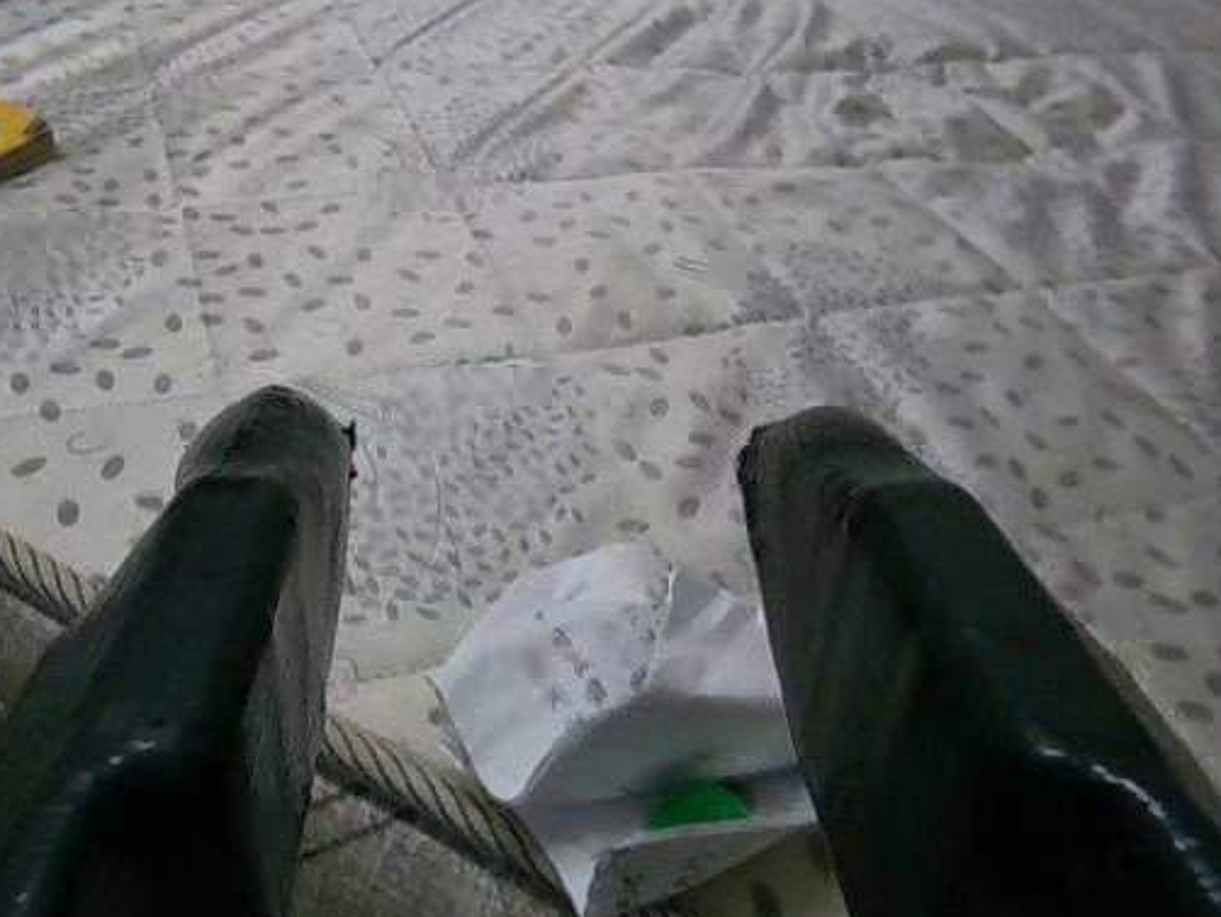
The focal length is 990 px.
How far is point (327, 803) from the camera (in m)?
0.21
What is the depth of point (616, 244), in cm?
36.0
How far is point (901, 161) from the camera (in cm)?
43.3
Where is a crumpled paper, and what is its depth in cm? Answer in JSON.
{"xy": [631, 723], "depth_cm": 17.9}
